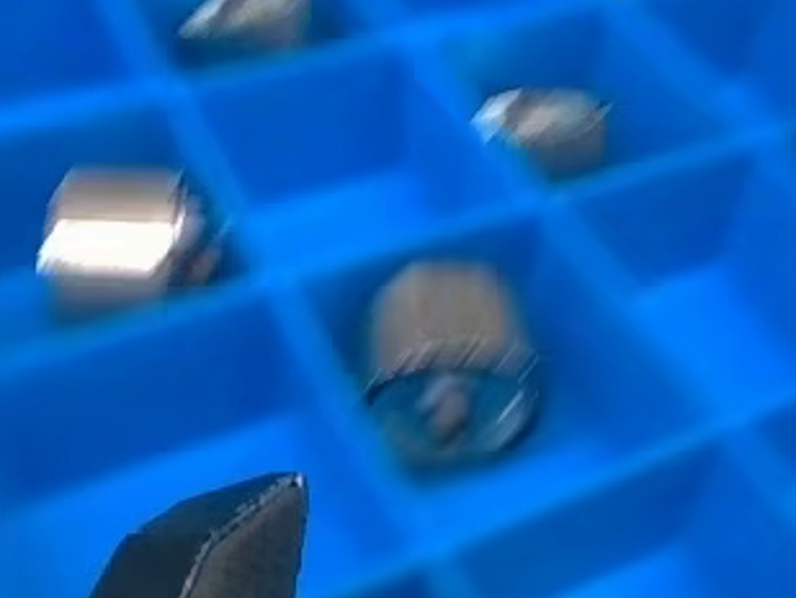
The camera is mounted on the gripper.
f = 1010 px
Looking at the picture, what's the actual width of the metal roller at pixel (454, 364)? No need to be exact.
Answer: Approx. 28 mm
So how far away from us is the metal roller at pixel (454, 364) in this picture? No need to be exact.
Answer: Approx. 168 mm
